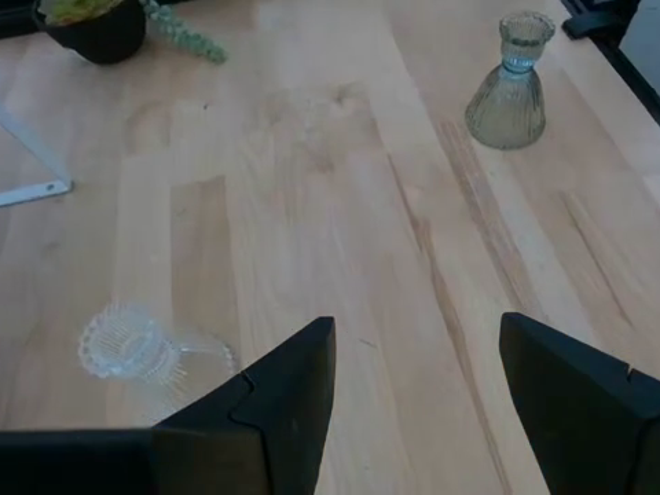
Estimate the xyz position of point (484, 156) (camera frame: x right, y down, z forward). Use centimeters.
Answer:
(13.1, -7.8, 36.6)

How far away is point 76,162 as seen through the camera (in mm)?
431

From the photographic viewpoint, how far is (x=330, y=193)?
1.212ft

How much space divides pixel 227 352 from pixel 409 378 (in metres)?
0.125

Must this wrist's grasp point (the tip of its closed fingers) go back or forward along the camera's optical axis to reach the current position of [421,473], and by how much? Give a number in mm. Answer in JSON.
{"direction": "forward", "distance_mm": 146}

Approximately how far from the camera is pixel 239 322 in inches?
12.69

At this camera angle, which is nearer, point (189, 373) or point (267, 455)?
point (267, 455)

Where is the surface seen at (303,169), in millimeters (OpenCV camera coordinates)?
(-22, -67, 387)

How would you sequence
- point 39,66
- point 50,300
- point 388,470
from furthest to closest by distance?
point 39,66 > point 50,300 > point 388,470

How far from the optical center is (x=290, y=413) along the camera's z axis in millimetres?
71

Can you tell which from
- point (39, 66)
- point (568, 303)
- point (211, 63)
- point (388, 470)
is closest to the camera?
point (388, 470)

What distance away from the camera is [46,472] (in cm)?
3.8

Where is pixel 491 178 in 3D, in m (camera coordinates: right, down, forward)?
(0.132, -0.057, 0.353)

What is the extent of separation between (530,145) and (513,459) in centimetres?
25.0

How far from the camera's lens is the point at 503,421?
0.853 feet

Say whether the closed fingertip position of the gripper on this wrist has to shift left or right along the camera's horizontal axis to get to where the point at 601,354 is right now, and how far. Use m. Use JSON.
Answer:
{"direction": "right", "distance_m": 0.028}

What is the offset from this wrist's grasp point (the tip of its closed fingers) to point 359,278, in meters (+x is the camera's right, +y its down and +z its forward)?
(0.001, 0.002, 0.218)

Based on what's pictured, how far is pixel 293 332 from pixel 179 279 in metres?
0.101

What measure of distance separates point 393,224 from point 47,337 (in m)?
0.267

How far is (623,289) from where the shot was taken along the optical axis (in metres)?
0.288

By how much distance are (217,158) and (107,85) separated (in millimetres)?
174

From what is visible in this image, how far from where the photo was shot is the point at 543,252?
312mm

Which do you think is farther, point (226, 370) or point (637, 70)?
point (637, 70)

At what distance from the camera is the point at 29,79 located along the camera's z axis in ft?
1.663

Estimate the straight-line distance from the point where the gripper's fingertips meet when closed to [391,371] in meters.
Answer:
0.190

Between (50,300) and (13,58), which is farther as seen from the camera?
(13,58)

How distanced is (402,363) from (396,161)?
0.570 ft
